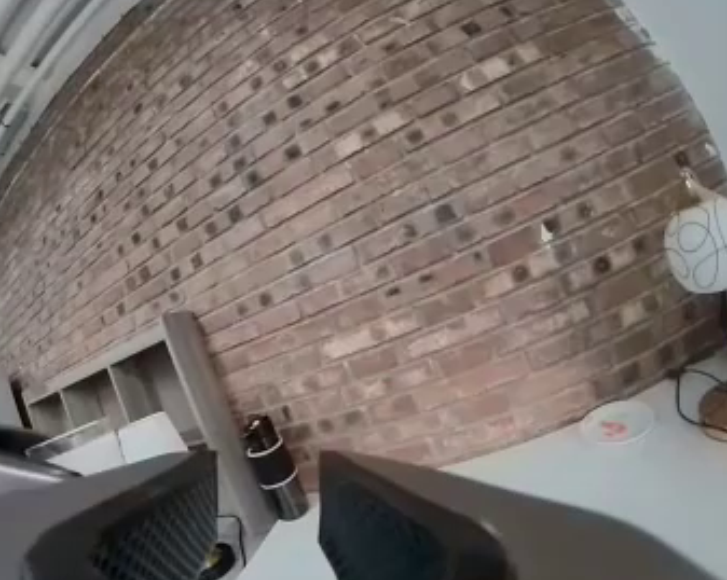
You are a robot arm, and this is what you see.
the surface at (210, 408) distance from viewpoint = 71.8 centimeters
lens-to-surface at (495, 173) distance = 68.2 centimeters
range to the surface at (175, 412) = 81.6 centimeters
